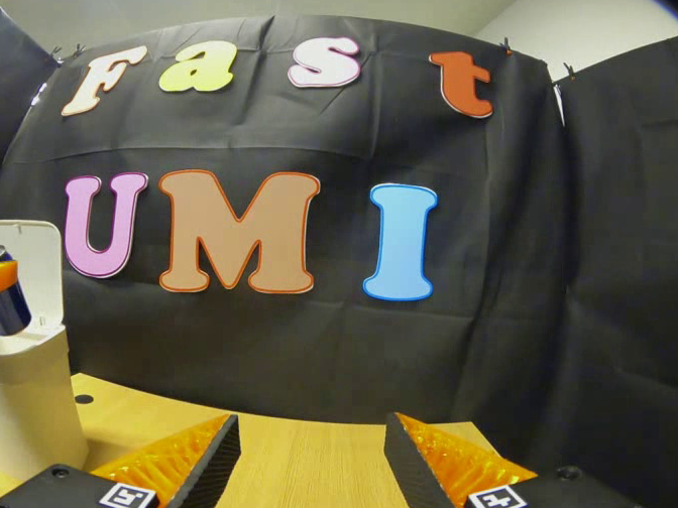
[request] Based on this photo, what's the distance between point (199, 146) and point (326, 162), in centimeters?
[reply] 31.8 centimeters
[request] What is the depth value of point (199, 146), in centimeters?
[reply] 73.9 centimeters
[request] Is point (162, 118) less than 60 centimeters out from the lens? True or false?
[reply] false
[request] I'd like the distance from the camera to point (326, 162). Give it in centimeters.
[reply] 74.3 centimeters
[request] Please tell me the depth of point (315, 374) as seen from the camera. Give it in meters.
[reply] 0.710 meters
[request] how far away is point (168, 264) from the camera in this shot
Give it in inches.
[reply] 28.0 inches
